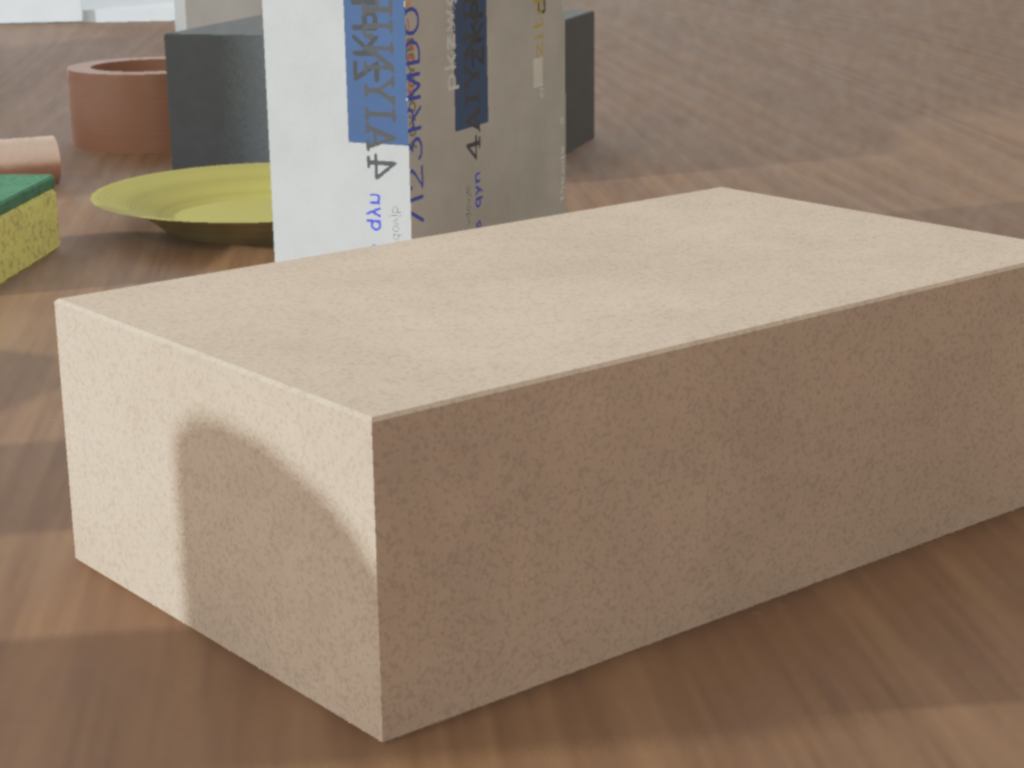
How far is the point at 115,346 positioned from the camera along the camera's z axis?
432 millimetres

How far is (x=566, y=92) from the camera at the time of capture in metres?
1.09

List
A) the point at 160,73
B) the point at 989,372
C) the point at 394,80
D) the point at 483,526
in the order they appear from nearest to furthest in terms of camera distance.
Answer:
the point at 483,526 < the point at 989,372 < the point at 394,80 < the point at 160,73

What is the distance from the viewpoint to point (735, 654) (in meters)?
0.41

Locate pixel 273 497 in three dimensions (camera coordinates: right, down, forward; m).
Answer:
(-0.050, 0.024, 0.387)

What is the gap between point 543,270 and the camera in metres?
0.48

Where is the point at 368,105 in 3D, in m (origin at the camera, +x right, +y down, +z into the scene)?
(-0.052, -0.101, 0.670)

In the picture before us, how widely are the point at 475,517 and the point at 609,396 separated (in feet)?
0.13

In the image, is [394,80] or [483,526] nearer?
[483,526]

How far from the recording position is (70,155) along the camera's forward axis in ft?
3.70

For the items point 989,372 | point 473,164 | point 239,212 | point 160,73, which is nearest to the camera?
point 989,372

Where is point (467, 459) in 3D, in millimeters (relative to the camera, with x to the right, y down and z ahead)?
(-9, 15, 370)

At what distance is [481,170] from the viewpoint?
72.4 cm

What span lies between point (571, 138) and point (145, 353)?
0.72 metres

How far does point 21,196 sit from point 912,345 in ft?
1.54

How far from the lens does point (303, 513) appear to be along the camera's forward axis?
37.8 centimetres

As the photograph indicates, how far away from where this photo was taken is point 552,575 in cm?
39.2

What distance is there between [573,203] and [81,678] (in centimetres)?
58.1

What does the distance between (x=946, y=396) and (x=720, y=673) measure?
0.11 meters

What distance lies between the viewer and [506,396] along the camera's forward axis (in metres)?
0.37

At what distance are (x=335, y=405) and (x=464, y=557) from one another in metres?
0.04
